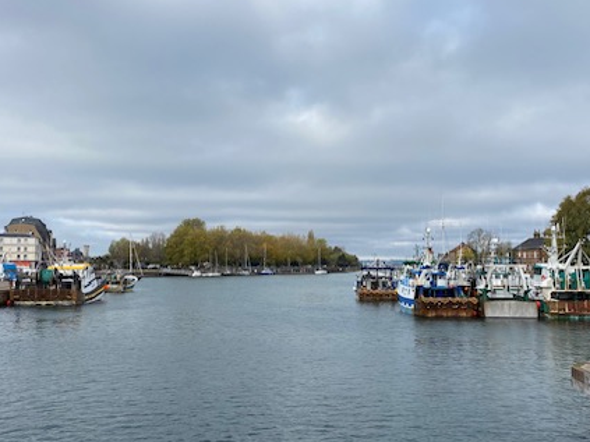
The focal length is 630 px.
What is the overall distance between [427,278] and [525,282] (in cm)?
1164

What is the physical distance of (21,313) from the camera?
75.9 meters

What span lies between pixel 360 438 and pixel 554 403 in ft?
30.9

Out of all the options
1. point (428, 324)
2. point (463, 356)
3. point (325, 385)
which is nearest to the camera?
point (325, 385)

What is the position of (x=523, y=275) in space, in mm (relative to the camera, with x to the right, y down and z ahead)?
(27927, 6653, 75531)

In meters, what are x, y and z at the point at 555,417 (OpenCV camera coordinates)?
(9.61, 7.25, 22.70)

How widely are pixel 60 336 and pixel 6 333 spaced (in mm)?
5317

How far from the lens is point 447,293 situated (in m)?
70.2

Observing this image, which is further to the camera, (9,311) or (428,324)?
(9,311)

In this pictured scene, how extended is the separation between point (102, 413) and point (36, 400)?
162 inches

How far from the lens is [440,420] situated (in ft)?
74.8

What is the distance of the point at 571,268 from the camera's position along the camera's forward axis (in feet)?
228

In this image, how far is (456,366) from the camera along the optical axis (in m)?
35.2

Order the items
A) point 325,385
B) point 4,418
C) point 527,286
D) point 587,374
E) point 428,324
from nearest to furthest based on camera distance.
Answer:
point 587,374 < point 4,418 < point 325,385 < point 428,324 < point 527,286

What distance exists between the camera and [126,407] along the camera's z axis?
997 inches

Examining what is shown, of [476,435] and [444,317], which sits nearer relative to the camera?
[476,435]

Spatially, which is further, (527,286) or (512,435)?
(527,286)

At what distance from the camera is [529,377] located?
3117 cm

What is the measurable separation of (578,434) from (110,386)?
20228 mm

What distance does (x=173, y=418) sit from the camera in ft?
77.0

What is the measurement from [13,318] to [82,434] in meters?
52.2

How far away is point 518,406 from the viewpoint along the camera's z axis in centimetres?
2462

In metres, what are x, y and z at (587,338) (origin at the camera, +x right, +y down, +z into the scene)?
(23.10, 9.24, 48.53)
